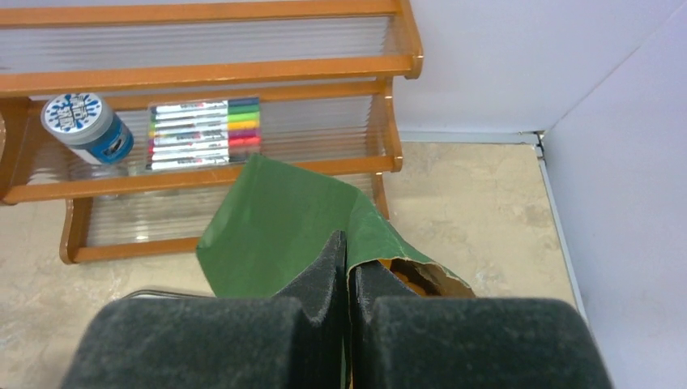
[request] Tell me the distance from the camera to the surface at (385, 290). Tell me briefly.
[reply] Close to 8.4cm.
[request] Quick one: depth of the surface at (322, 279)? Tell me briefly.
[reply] I'd estimate 9.0cm.
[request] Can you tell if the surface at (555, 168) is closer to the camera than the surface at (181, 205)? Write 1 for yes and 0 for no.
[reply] 0
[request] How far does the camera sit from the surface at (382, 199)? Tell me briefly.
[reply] About 57.4cm.
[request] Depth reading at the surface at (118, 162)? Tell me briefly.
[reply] Somewhere near 43.6cm.
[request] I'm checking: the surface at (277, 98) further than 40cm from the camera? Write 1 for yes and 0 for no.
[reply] 1
